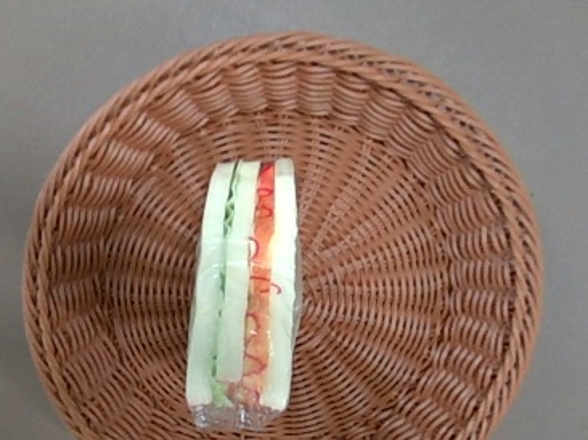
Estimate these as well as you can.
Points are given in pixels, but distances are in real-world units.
Q1. Any idea how far pixel [273, 259] is from pixel [100, 93]?
A1. 6.3 inches

Q2. Estimate how far from the lens pixel [529, 28] is.
A2. 15.9 inches

Q3. Has pixel [476, 320] got more than 8 inches of space between it and the camera? (yes/no)
A3. yes

Q4. Please determine how far apart pixel [503, 297] and pixel [155, 201] are.
A4. 8.3 inches

Q5. Taking depth into account, what's the distance between pixel [481, 246] and pixel [476, 320]?
A5. 1.8 inches

Q6. Could you estimate how far pixel [503, 297] is from the camera?
A6. 14.5 inches

